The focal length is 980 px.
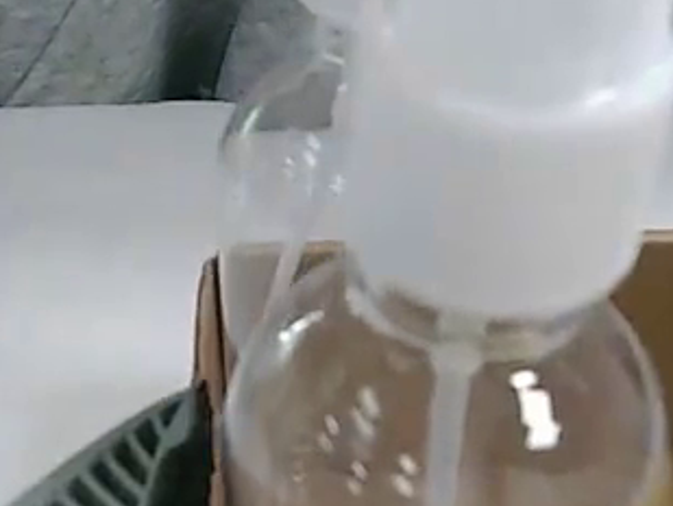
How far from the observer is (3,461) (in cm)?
19.4

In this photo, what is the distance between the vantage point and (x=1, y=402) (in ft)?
0.678

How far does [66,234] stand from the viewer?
25.2 cm

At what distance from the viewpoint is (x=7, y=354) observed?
0.713ft

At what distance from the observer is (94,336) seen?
22.3 cm

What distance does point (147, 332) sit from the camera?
0.225m

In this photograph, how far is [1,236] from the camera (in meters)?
0.251

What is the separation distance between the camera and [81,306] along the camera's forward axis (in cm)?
23.0

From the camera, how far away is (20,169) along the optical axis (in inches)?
10.86

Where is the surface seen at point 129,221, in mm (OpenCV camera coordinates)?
(-55, -8, 258)
